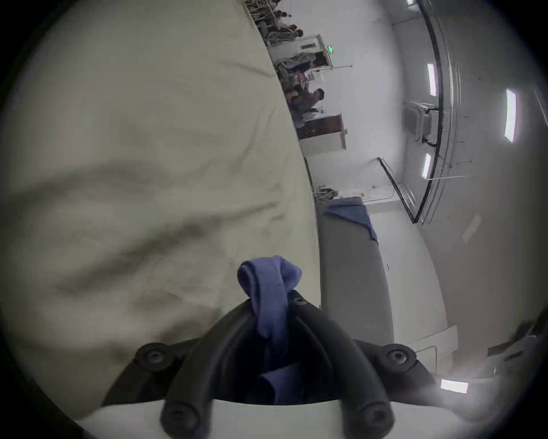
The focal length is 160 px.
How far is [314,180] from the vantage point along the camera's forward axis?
8.285m

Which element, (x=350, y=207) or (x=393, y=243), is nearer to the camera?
(x=350, y=207)

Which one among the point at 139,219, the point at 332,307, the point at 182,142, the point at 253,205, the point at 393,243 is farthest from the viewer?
the point at 393,243

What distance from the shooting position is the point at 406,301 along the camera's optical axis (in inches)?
176.45

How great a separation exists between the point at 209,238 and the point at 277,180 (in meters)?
0.294

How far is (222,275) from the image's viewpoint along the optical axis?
0.165m

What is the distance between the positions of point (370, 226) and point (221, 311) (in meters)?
1.406

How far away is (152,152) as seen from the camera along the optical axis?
0.313ft

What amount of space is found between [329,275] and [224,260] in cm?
112.1

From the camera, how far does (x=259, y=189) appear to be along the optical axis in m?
0.294

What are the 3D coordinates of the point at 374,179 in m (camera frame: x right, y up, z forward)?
(5.390, 2.205, 7.564)

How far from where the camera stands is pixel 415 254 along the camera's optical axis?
5.395 meters

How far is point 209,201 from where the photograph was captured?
0.163m

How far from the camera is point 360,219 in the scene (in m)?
1.317

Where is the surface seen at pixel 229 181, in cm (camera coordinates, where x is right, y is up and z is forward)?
(-5.9, 5.0, 20.2)

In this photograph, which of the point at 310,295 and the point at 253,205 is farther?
the point at 310,295

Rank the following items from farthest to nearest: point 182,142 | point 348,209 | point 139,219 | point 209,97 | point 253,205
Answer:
point 348,209 → point 253,205 → point 209,97 → point 182,142 → point 139,219

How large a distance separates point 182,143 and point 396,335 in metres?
7.408

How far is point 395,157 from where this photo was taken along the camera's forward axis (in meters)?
6.374

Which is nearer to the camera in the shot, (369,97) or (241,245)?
(241,245)

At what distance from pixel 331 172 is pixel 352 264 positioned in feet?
24.845

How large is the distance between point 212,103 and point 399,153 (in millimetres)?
9263

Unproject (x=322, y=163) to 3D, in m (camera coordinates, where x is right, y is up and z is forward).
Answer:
(2.368, 2.769, 7.485)
